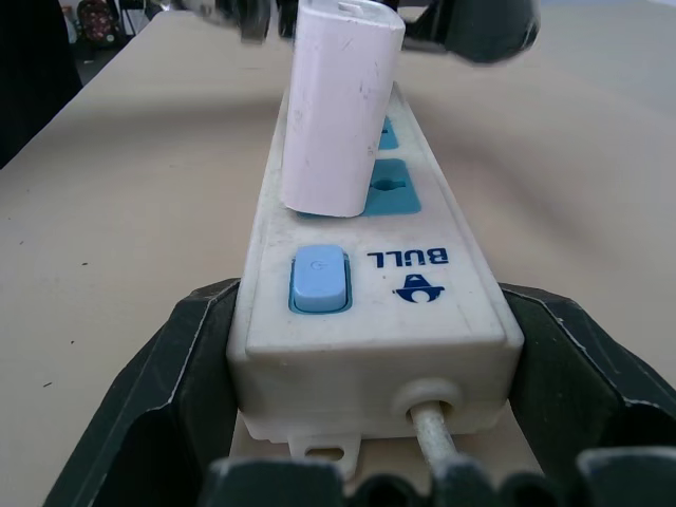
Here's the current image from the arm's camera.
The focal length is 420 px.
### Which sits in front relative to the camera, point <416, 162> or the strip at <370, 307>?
strip at <370, 307>

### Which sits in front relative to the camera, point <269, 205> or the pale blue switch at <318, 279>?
pale blue switch at <318, 279>

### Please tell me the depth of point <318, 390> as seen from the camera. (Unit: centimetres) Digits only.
8.1

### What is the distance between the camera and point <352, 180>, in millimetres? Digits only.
100

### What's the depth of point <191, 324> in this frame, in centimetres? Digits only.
7.1

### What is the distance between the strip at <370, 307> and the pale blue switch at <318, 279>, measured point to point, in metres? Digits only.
0.012

